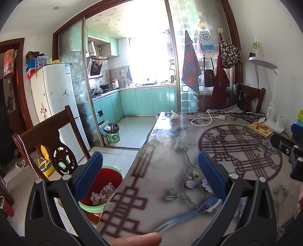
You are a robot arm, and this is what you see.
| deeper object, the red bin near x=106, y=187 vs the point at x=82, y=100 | the point at x=82, y=100 |
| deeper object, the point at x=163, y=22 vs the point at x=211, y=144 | the point at x=163, y=22 |
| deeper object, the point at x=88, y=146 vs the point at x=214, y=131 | the point at x=88, y=146 |
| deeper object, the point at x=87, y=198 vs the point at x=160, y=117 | the point at x=160, y=117 |
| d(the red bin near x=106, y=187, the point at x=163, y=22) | 3.132 metres |
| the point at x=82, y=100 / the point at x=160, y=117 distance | 1.432 metres |
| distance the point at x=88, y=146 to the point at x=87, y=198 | 1.527 metres |
